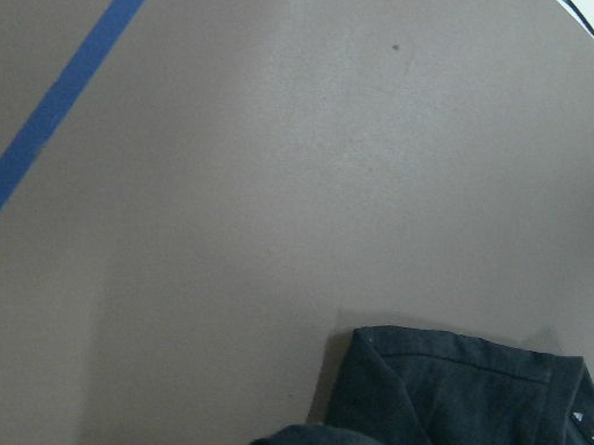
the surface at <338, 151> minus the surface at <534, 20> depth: -7.9 centimeters
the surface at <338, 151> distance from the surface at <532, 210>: 13.8 centimeters
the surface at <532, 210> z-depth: 32.4 centimeters
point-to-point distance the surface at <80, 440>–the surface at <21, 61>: 14.4 centimeters
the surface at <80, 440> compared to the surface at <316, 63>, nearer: The surface at <80, 440>
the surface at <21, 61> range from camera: 20.1 centimeters
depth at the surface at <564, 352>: 32.3 centimeters
